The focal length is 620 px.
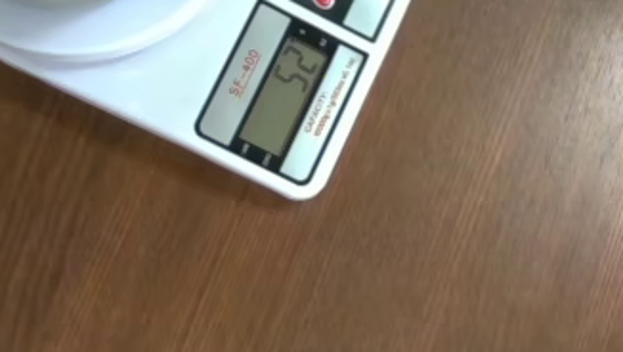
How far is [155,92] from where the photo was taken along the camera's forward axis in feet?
0.875

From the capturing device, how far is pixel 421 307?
0.931 ft

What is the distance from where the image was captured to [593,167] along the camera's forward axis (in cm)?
29.9

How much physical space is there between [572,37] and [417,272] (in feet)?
0.457

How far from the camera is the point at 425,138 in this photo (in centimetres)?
29.5

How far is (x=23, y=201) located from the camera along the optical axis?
28.0 centimetres

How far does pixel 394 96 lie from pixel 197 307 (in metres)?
0.134

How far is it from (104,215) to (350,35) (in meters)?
0.139

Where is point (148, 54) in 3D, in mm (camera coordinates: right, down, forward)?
(-71, -53, 268)

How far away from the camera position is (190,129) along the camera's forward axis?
26.7 cm

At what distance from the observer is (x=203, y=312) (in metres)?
0.277

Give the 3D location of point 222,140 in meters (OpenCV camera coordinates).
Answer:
(-0.039, -0.015, 0.269)

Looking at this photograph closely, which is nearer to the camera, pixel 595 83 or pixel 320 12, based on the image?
pixel 320 12

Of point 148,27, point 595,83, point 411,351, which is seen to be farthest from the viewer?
point 595,83

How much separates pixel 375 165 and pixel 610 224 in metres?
0.115

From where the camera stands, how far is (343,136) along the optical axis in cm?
27.8

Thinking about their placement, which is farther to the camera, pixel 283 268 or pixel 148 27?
pixel 283 268

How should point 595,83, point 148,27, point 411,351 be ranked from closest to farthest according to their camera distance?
point 148,27 < point 411,351 < point 595,83

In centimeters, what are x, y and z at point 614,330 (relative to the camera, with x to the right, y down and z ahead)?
(14.0, 7.1, 28.8)

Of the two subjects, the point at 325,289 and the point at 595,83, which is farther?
the point at 595,83

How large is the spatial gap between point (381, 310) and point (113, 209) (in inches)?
5.13

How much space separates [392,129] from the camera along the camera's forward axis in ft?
0.968

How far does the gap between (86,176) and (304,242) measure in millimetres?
104
